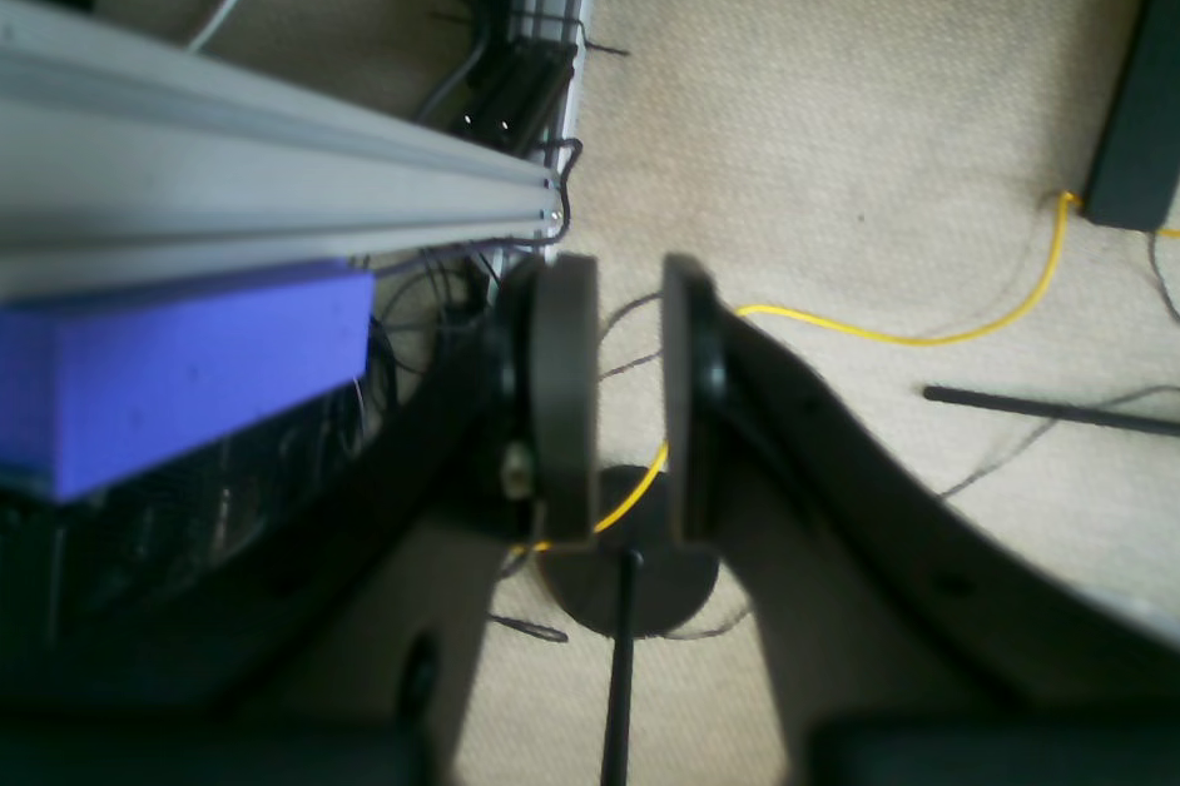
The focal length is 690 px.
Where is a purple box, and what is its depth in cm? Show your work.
Pixel: (98, 377)
Opposite edges: (90, 297), (115, 482)
Apparent span = sqrt((115 - 90)**2 + (482 - 297)**2) = 187 px
Actual span ~ 4.1 cm
Distance from the camera = focal length * actual span / apparent span = 690 * 4.1 / 187 = 15.1 cm
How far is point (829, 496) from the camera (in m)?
0.068
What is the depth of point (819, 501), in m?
0.068
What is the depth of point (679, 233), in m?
0.741
